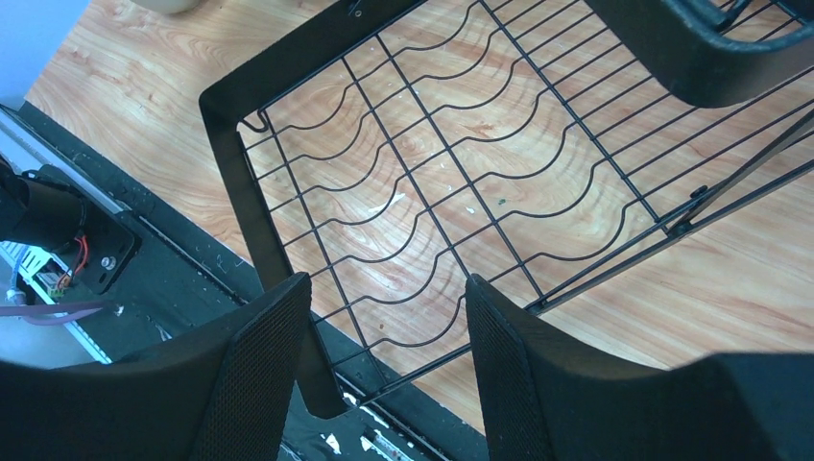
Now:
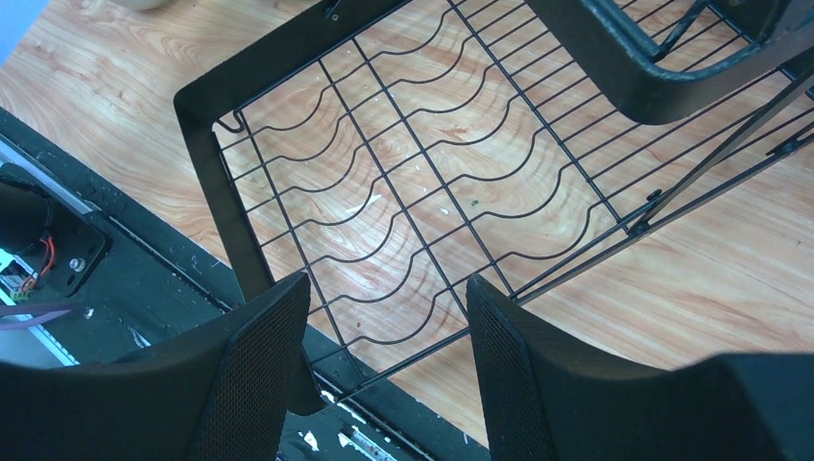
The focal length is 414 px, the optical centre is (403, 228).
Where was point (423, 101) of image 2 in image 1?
[448, 97]
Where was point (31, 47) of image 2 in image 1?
[68, 53]
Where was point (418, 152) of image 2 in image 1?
[443, 149]
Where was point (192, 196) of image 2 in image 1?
[217, 196]
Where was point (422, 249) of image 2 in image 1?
[447, 249]
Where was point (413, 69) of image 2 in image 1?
[437, 65]
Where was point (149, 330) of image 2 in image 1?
[175, 328]
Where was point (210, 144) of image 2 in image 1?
[235, 144]
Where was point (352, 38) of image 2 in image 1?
[376, 35]
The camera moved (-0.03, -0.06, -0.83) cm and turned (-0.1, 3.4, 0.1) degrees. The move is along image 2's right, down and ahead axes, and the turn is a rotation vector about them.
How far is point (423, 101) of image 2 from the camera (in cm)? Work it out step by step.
Same point in image 1: (448, 97)
Lens distortion: small
Corrected for the turn = (448, 97) rotated by (0.1, -3.4, -0.1) degrees = (423, 97)
Parallax in y = 97 - 101 = -4 px, too small to triangulate
Estimated depth ≈ 36.1 cm
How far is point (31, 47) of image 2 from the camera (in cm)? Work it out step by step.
Same point in image 1: (68, 53)
Lens distortion: small
Corrected for the turn = (68, 53) rotated by (0.1, -3.4, -0.1) degrees = (25, 44)
Parallax in x = 25 - 31 = -6 px, too small to triangulate
Estimated depth ≈ 53.5 cm
